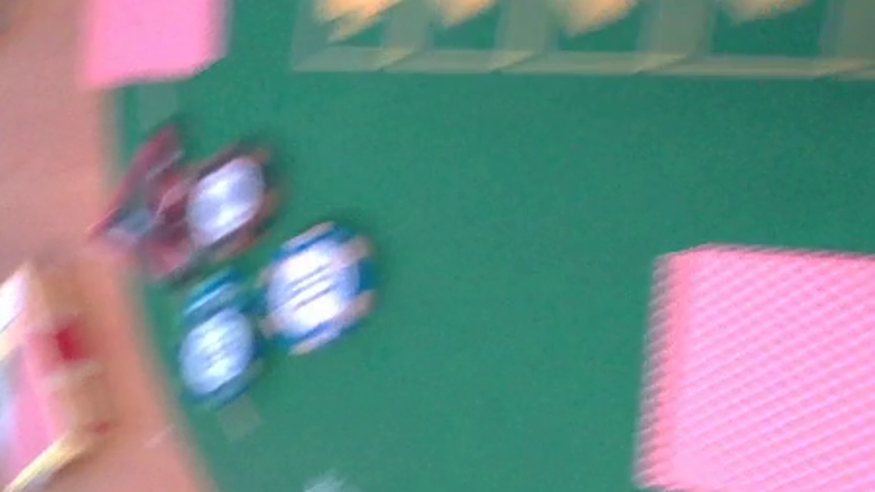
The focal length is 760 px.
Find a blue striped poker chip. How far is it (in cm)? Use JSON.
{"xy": [318, 279], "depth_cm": 25.9}
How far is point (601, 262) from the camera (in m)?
0.211
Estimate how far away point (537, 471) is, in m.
0.223
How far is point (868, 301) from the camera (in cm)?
17.3
